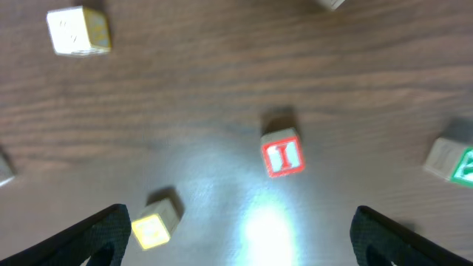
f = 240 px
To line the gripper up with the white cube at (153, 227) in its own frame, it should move 7.8 centimeters left and 10.4 centimeters down.
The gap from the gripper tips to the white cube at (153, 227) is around 15.8 centimeters.
